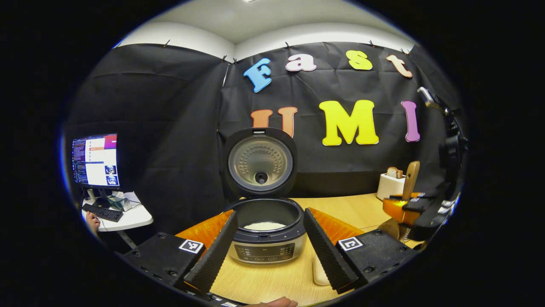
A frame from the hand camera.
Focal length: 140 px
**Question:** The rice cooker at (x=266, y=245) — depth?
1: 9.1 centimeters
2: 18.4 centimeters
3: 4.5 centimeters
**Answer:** 2: 18.4 centimeters

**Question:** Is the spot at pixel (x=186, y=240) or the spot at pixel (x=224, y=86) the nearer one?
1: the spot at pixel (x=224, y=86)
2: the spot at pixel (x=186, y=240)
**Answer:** 2: the spot at pixel (x=186, y=240)

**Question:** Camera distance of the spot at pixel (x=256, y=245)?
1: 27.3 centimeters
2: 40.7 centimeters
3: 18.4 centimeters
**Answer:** 3: 18.4 centimeters

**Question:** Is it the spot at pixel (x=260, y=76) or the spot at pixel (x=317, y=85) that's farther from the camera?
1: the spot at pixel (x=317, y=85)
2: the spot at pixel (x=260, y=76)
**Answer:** 2: the spot at pixel (x=260, y=76)

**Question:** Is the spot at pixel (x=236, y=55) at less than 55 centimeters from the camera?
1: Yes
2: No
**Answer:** 2: No

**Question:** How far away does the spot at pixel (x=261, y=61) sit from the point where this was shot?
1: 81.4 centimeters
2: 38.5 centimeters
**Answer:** 1: 81.4 centimeters

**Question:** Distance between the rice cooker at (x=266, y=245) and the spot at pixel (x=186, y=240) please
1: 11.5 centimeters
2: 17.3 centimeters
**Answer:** 2: 17.3 centimeters

